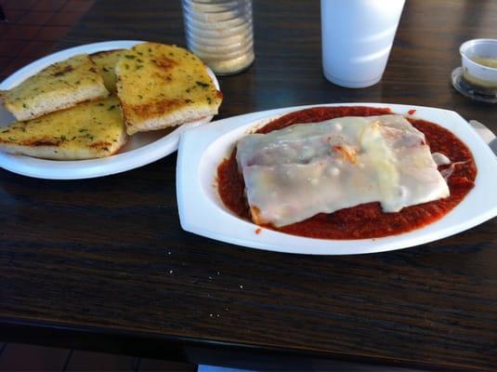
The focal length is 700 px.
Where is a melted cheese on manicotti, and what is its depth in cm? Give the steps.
Pixel: (337, 168)
Endpoints: (244, 176), (432, 161)
Size in pixels = sqrt((432 - 244)^2 + (176 - 161)^2) = 189 px
True size: about 13.2 cm
Depth = focal length * true size / size in pixels = 700 * 13.2 / 189 = 48.9 cm
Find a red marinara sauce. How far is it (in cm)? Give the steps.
Pixel: (362, 212)
Endpoints: (219, 190), (474, 180)
Size in pixels = sqrt((474 - 219)^2 + (190 - 180)^2) = 255 px
True size: about 17.3 cm
Depth = focal length * true size / size in pixels = 700 * 17.3 / 255 = 47.5 cm
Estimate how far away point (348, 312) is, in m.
0.441
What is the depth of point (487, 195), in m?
0.468
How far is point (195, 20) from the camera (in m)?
0.603
